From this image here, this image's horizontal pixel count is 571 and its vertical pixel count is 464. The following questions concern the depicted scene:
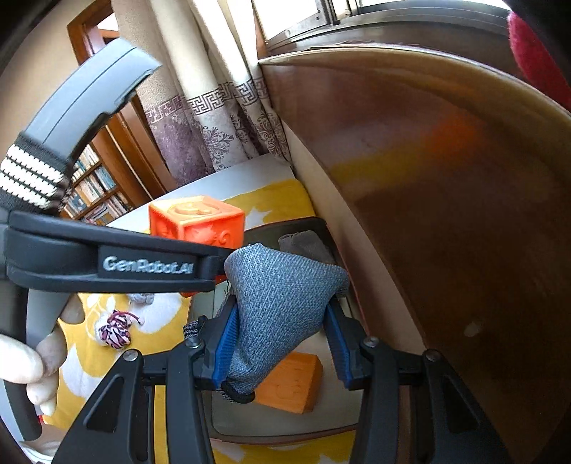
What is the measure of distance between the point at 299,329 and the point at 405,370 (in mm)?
55

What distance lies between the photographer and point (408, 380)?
0.060m

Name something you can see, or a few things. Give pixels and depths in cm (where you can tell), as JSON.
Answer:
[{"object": "dark grey sock", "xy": [307, 242]}, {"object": "container", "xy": [282, 428]}, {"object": "grey knitted sock", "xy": [282, 303], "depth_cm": 9.9}]

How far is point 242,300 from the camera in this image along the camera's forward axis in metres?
0.101

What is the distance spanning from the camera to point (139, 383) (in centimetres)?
5.1

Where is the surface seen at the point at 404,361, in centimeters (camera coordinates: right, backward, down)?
(4.5, -6.4, 4.7)

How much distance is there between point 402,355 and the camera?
0.219ft

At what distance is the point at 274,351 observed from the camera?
3.80 inches

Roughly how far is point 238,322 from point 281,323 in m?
0.022

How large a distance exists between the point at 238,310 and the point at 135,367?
0.194 ft

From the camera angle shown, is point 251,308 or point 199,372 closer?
point 199,372

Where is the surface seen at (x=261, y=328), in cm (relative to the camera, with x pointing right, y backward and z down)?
(-1.1, -9.6, 4.2)

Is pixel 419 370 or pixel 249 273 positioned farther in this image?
pixel 249 273

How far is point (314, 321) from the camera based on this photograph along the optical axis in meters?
0.102

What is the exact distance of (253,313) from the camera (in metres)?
0.097

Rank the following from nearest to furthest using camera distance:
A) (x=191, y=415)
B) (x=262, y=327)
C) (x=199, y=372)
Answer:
(x=191, y=415), (x=199, y=372), (x=262, y=327)

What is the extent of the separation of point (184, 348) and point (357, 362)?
2.52 inches

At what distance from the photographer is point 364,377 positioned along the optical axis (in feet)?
0.200
